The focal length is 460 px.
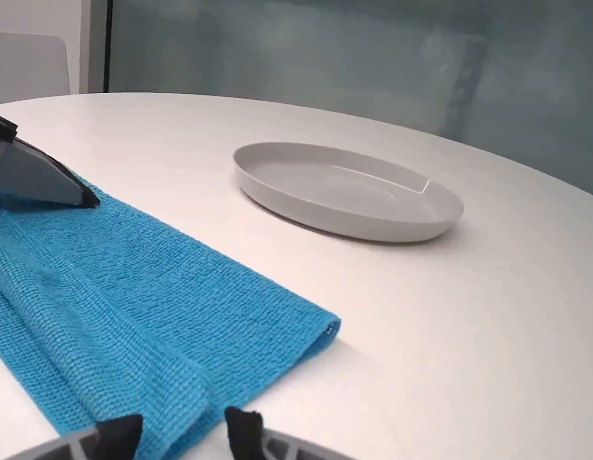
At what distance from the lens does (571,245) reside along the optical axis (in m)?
0.44

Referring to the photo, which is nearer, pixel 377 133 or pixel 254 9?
pixel 377 133

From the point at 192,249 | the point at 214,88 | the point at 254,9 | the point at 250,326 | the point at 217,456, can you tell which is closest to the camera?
the point at 217,456

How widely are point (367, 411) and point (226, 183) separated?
0.812 feet

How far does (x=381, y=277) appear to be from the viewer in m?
0.28

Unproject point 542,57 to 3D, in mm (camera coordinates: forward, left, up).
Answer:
(851, -439, 307)

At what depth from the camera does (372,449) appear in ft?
0.50

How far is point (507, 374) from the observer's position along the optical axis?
21.5cm

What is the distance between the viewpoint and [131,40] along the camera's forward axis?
1.20 m

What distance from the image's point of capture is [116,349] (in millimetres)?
154

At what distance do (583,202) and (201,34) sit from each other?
894 mm

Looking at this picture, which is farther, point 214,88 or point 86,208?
point 214,88

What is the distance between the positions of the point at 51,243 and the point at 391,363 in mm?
175

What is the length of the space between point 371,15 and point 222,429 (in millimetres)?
973

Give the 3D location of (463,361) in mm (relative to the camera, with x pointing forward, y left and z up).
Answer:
(217, -79, -59)

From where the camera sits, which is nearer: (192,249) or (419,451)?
(419,451)

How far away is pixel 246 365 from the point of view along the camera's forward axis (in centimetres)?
17.0

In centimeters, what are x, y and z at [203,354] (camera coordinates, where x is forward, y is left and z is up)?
(16.9, 3.4, -4.7)

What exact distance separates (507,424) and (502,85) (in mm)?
846

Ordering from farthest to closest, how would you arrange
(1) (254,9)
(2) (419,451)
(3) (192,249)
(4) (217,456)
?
1. (1) (254,9)
2. (3) (192,249)
3. (2) (419,451)
4. (4) (217,456)

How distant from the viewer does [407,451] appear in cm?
15.6

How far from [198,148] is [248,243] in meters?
0.22

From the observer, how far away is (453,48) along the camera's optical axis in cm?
92.0
